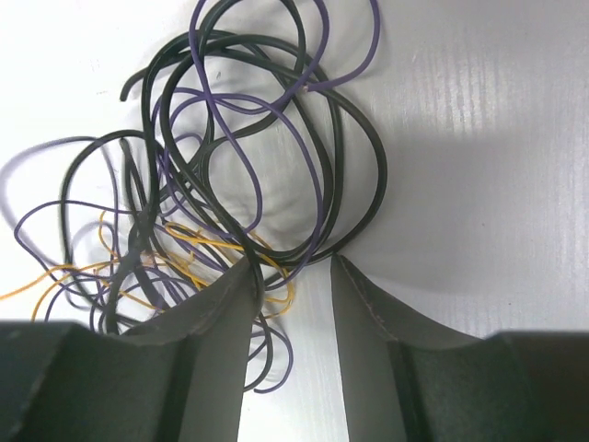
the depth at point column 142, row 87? Point column 142, row 87 has a depth from the camera of 0.172 m.
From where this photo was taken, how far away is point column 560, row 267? In this image, the depth of point column 560, row 267 is roughly 0.116 m.
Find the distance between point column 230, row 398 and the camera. Point column 230, row 398 lies at roughly 0.094 m from the camera.
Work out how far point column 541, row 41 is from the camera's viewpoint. Point column 541, row 41 appears at a camera distance of 0.104 m.
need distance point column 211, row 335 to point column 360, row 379 The vector from point column 211, row 335 to point column 360, row 379 has a length of 0.037 m.
